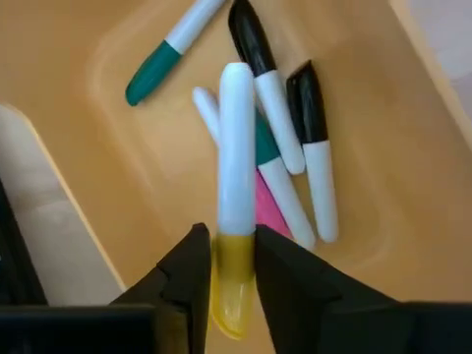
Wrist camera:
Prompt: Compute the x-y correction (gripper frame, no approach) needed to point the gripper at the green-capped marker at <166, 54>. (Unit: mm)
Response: Left 27 mm, then up 60 mm.

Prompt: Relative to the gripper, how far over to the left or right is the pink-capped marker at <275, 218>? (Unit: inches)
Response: Right 1.1 in.

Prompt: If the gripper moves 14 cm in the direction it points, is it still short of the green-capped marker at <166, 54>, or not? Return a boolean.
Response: False

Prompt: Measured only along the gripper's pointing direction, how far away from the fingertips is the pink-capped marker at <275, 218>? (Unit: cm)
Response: Around 4.5 cm.

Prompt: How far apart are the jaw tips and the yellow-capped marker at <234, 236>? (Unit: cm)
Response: Around 1.4 cm.

